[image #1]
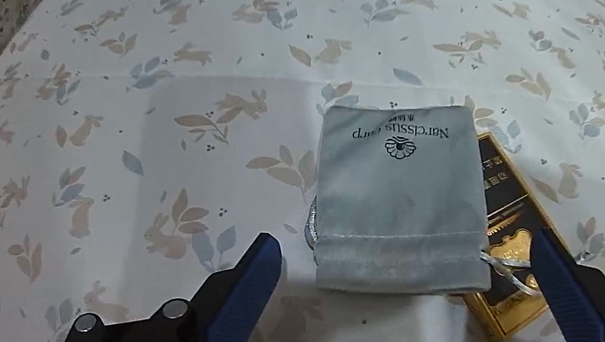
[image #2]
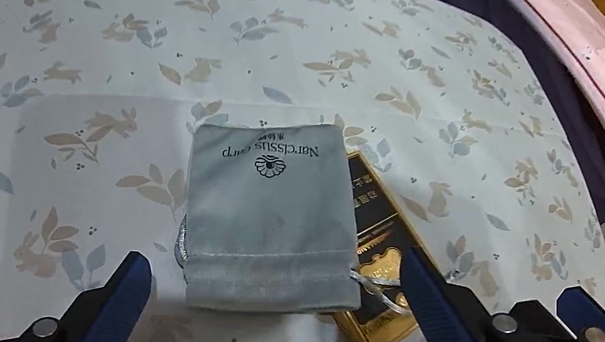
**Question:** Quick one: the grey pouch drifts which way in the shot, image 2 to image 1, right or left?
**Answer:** right

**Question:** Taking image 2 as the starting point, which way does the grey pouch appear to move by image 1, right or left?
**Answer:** right

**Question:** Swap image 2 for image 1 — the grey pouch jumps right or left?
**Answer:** right

